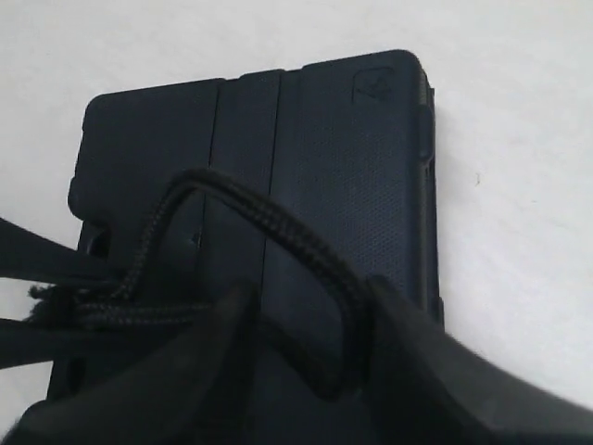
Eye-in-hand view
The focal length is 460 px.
I need to know if the case at pixel <352, 158> is closer than 10 centimeters to the camera. no
I need to know if the surface at <456, 210> is closer than 50 centimeters to the camera. yes
I need to know if the surface at <372, 93> is closer than 9 centimeters to the camera. no
I need to know if the surface at <408, 52> is closer than 50 centimeters to the camera. yes
